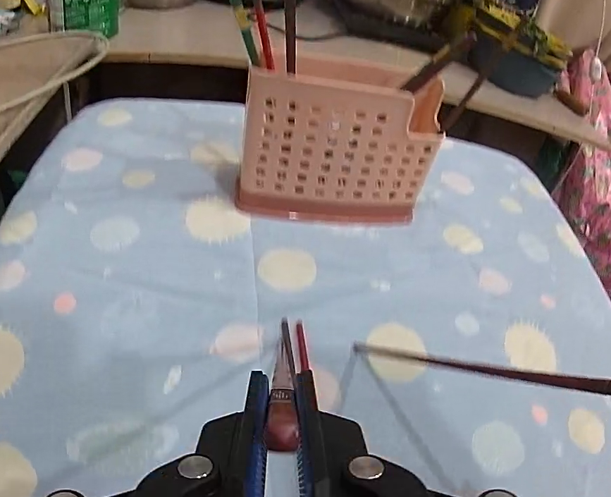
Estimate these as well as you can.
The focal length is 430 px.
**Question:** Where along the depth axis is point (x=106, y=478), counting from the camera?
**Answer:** 22.1cm

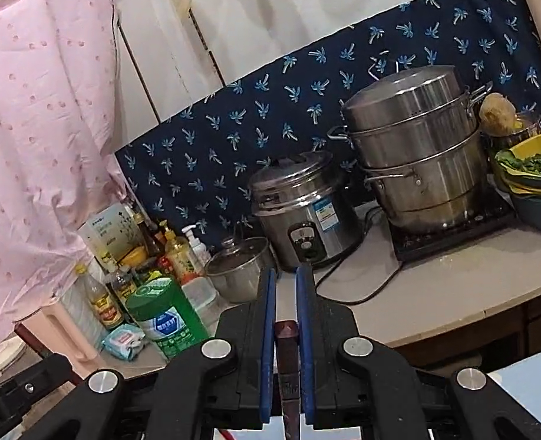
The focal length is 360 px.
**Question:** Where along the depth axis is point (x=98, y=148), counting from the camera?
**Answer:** 111.4cm

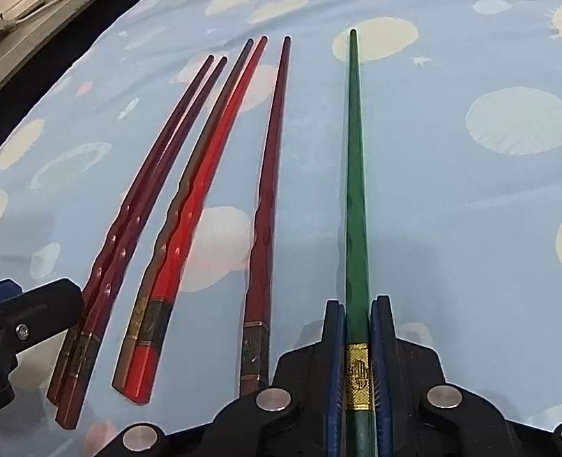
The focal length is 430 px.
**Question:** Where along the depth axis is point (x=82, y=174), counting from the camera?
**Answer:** 25.2cm

